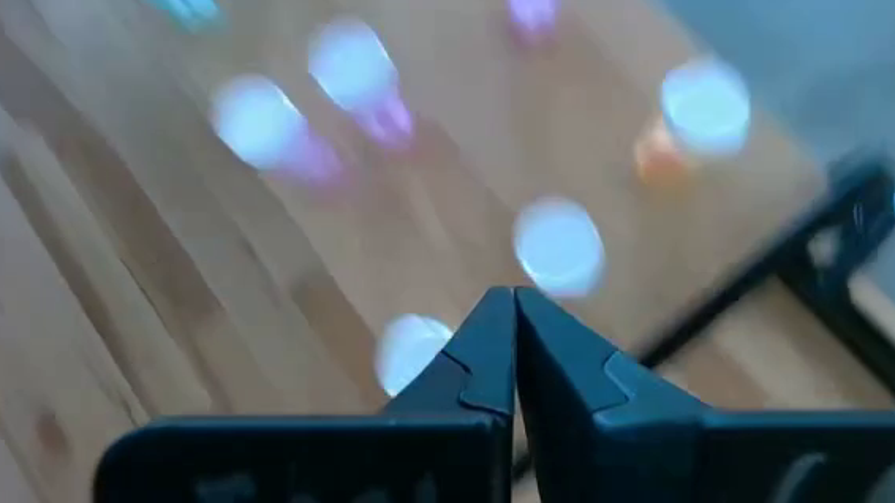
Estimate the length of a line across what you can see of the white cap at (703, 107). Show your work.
True size ≈ 2.7 cm
Endpoints: (663, 107), (750, 107)
Apparent size = 750 − 663 = 87 px
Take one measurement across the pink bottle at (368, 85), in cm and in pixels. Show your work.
True size ≈ 2.4 cm
Endpoints: (338, 107), (395, 66)
Apparent size = √((395 − 338)² + (107 − 66)²) = 70 px
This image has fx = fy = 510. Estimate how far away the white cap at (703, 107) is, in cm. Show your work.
Depth = focal length × true size / apparent size = 510 × 2.7 / 87 = 15.8 cm
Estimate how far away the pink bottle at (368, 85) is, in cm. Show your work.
Depth = focal length × true size / apparent size = 510 × 2.4 / 70 = 17.5 cm
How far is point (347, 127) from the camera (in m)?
0.238
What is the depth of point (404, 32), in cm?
24.5
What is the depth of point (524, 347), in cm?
8.7
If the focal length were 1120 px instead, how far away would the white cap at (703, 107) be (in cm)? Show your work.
Depth = focal length × true size / apparent size = 1120 × 2.7 / 87 = 34.8 cm
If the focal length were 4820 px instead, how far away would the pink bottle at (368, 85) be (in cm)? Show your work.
Depth = focal length × true size / apparent size = 4820 × 2.4 / 70 = 165.3 cm
